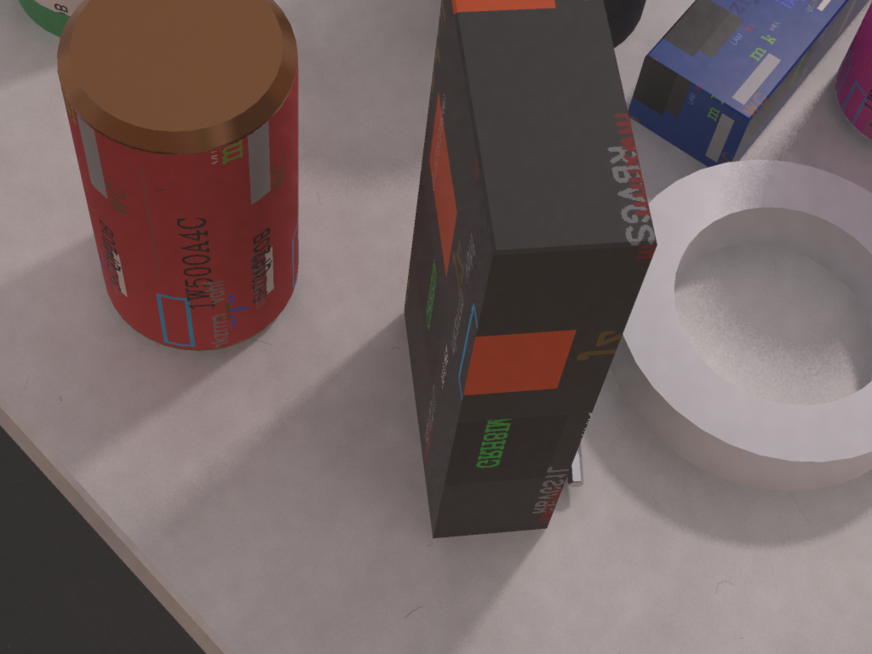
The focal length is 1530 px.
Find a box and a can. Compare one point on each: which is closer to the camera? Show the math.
Box: pixel (519, 255), depth: about 33.5 cm
Can: pixel (187, 161), depth: about 41.2 cm
Compare the depths: 33.5 < 41.2
Closer: box
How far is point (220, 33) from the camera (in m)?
0.42
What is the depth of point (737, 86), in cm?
53.8
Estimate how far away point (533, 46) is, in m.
0.36
